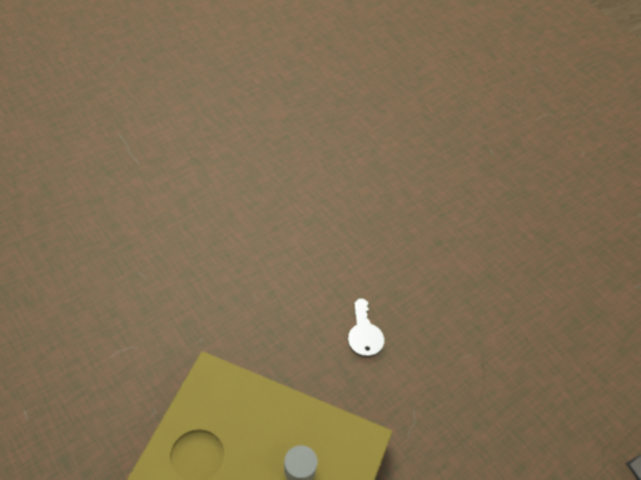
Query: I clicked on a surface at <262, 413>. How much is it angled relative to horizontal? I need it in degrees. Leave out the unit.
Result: 0
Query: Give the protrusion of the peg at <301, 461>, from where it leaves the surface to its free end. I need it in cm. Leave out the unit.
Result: 1.2
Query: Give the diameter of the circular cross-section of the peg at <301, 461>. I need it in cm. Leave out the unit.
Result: 1.7
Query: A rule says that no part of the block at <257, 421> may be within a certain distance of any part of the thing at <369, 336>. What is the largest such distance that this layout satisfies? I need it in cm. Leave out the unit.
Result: 4.6
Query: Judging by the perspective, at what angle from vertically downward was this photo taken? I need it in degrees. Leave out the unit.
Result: 36
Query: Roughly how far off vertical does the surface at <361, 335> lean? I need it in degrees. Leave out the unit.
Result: 90
